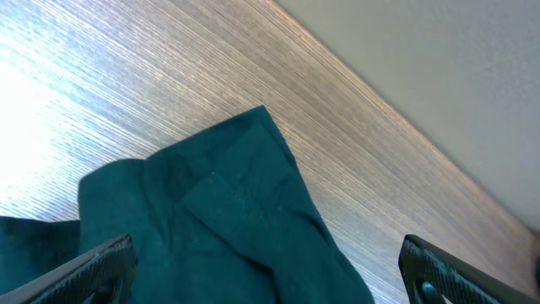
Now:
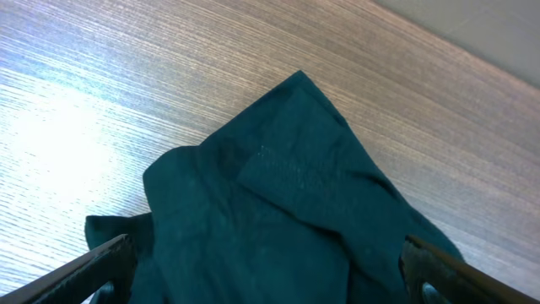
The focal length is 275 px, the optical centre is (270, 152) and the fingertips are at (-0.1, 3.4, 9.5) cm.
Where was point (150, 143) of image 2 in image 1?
[94, 145]
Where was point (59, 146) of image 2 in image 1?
out of view
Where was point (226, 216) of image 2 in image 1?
[163, 238]
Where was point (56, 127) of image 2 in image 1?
out of view
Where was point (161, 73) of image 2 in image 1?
[123, 75]
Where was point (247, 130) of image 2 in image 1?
[201, 152]
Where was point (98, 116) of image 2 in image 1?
[41, 106]
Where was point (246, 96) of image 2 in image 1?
[206, 118]
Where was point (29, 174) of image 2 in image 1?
out of view
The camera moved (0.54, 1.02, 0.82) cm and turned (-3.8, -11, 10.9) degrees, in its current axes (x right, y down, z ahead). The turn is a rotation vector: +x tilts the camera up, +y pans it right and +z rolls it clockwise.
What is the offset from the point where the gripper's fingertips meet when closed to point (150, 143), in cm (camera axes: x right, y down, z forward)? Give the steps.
Match in image 1: (94, 145)
Lens distortion: small, but there's too little parallax to triangulate reliably
Depth by eye ≈ 23.6 cm
Right of the camera = (x - centre x) × depth / focal length = (150 - 270) × 23.6 / 275 = -10.3 cm
Down from the camera = (y - centre y) × depth / focal length = (143 - 152) × 23.6 / 275 = -0.8 cm
Offset = (right, down, depth) - fingertips = (-10.3, -0.8, 23.6) - (-0.1, 3.4, 9.5) = (-10.2, -4.2, 14.1) cm
Between the fingers? no
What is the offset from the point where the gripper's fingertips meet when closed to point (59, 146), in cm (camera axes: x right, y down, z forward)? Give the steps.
Match in image 1: out of view, so can't triangulate
Depth by eye ≈ 21.9 cm
Right of the camera ≈ -17.1 cm
Down from the camera ≈ -0.5 cm
Offset = (right, down, depth) - fingertips = (-17.1, -0.5, 21.9) - (-0.1, 3.4, 9.5) = (-17.0, -3.9, 12.4) cm
Between the fingers? no
